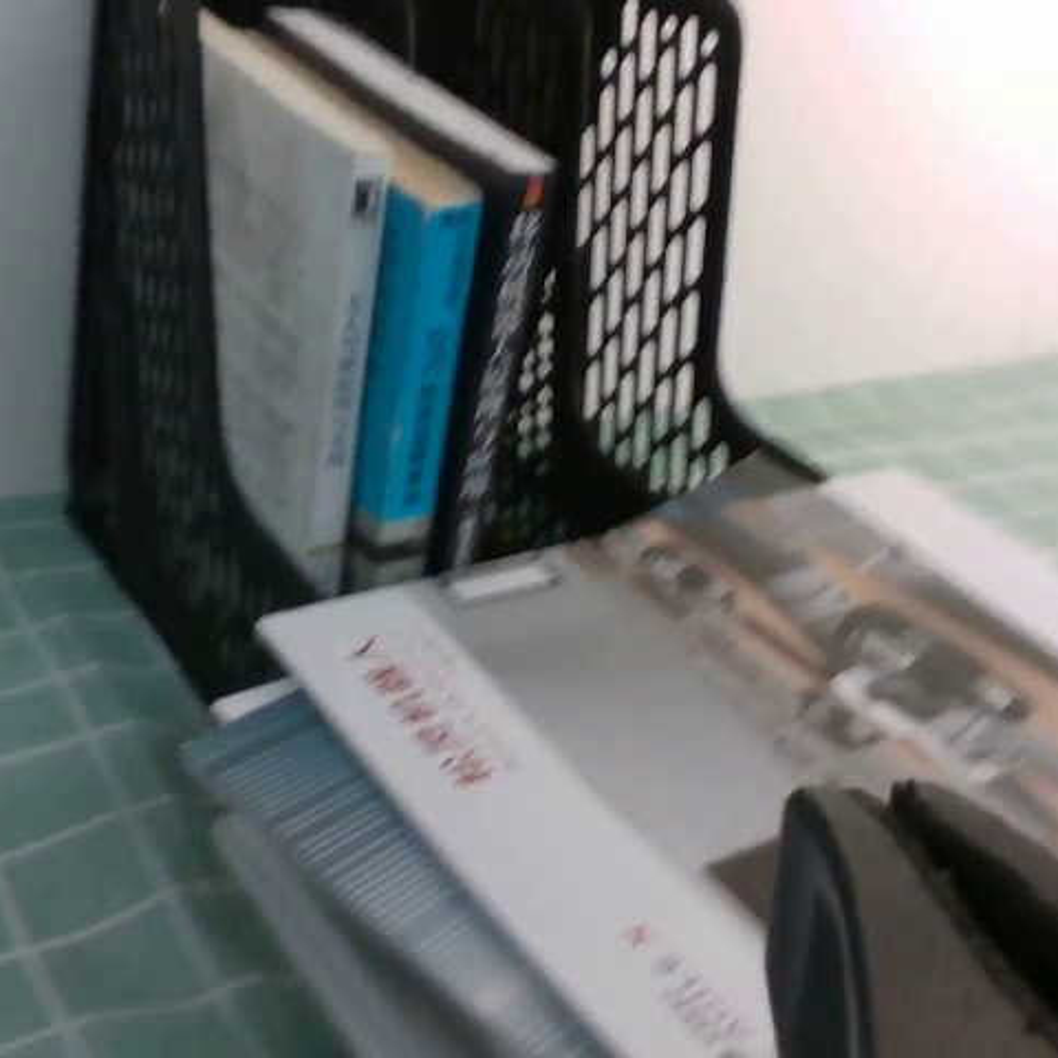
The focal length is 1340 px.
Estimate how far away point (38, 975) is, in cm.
41.8
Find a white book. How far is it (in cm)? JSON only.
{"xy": [296, 170], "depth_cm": 38.3}
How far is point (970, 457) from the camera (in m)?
0.80
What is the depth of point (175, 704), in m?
0.53
